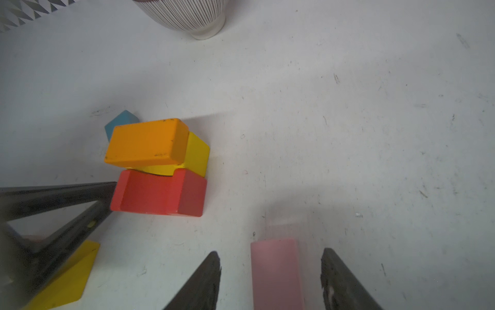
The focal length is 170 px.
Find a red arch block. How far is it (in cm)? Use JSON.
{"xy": [152, 193], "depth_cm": 13.7}
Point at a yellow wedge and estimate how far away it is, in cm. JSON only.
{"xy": [66, 273], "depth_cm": 13.6}
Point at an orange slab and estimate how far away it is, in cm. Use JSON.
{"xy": [146, 142], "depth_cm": 12.2}
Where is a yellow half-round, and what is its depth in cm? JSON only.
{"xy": [197, 155], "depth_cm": 14.0}
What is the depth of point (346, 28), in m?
0.17
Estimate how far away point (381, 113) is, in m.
0.13
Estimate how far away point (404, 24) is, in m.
0.16
